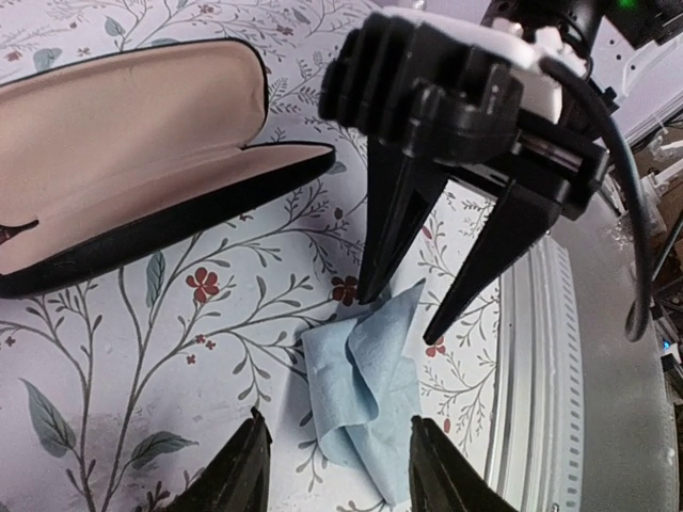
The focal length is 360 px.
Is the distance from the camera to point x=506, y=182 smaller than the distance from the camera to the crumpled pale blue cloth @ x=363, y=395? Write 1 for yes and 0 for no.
1

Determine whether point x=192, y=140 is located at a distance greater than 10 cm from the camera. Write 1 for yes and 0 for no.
1

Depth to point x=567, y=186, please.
About 11.0 cm.

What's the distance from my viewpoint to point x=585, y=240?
Close to 42.8 cm.

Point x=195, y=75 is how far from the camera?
Depth: 15.7 cm.

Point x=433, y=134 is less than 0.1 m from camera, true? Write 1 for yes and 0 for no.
1

